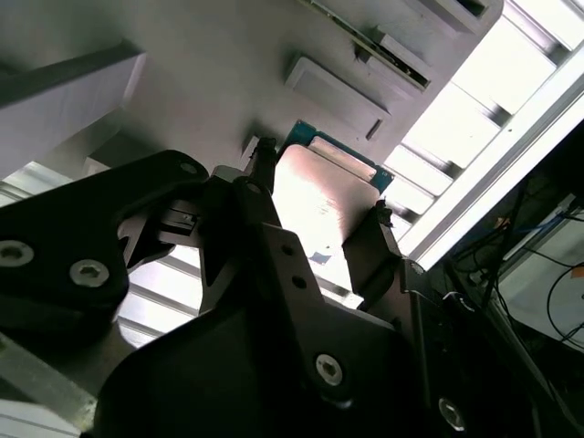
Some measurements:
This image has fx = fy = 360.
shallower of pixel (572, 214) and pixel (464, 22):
Pixel (464, 22)
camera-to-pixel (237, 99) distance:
20cm
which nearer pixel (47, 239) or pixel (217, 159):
Pixel (47, 239)
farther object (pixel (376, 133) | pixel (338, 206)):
Pixel (376, 133)
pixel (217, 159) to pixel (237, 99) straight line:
4cm
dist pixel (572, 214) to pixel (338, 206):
120cm
